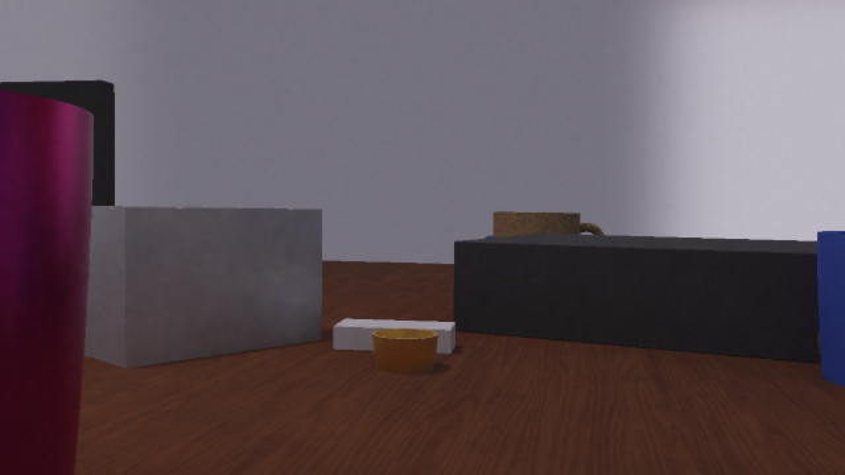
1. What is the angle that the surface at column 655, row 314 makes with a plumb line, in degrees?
roughly 0 deg
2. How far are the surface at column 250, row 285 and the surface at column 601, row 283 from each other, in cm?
roughly 24.4 cm
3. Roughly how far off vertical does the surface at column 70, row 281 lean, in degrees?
roughly 3 deg
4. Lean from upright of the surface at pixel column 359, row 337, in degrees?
roughly 0 deg
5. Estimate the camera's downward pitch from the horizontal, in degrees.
roughly 2 deg
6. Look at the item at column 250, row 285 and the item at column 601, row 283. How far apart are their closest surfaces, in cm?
roughly 10.7 cm
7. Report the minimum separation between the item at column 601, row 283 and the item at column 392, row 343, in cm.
roughly 12.2 cm
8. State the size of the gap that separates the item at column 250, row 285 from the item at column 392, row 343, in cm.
roughly 9.1 cm
